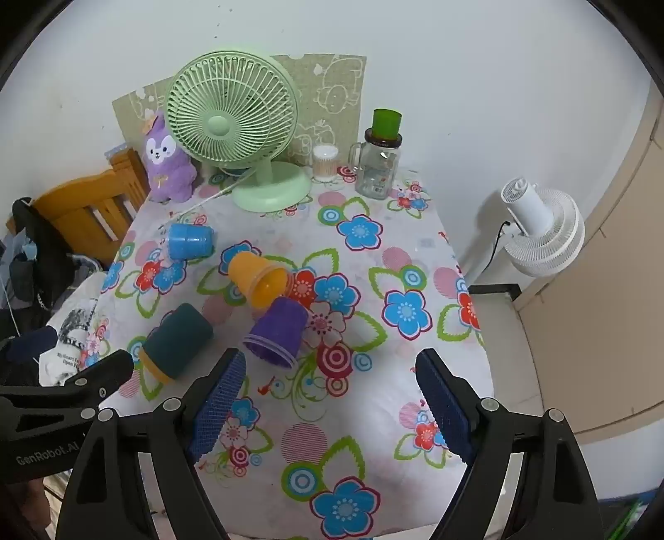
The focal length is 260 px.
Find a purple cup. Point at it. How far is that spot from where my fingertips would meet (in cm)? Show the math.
Where the fingertips would meet: pixel (332, 354), depth ≈ 12.9 cm
Purple cup: pixel (278, 332), depth ≈ 28.6 cm
Forward = object depth − fingertip depth = 28.6 − 12.9 = 15.7 cm
Right of the fingertips ≈ -6.1 cm
Down from the fingertips ≈ 1.9 cm
Distance = √(forward² + right² + down²) = √(15.7² + (-6.1)² + 1.9²) = 17.0 cm
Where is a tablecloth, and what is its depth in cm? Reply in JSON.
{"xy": [373, 448], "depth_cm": 27.1}
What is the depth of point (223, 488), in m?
0.228
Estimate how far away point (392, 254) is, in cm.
43.7
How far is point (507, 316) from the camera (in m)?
1.189
